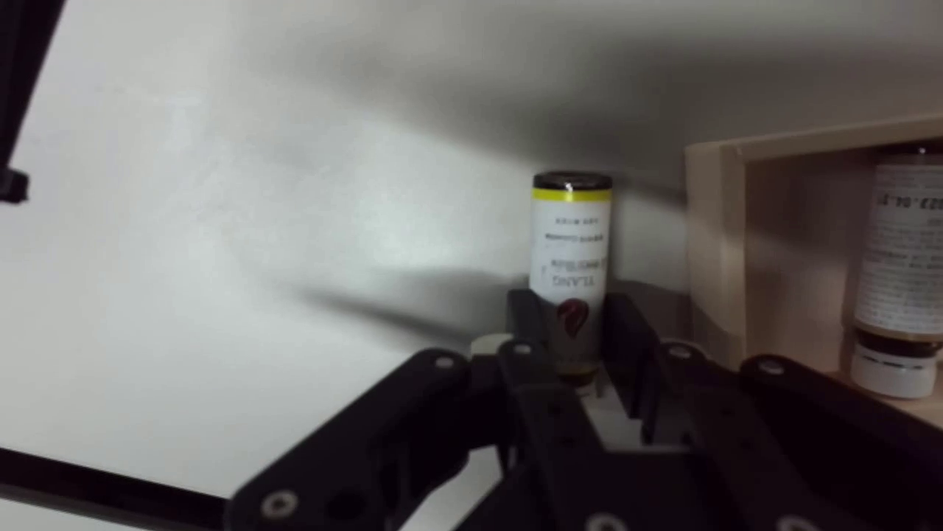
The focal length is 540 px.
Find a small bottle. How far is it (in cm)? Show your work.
Pixel: (571, 194)
Endpoints: (529, 276), (606, 280)
Size in the image = √((606 - 529)² + (280 - 276)²) = 77 px
True size ≈ 2.4 cm
Depth = focal length × true size / size in the image = 540 × 2.4 / 77 = 16.8 cm
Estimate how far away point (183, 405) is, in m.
0.190
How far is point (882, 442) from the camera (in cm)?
9.7
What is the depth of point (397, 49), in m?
0.170
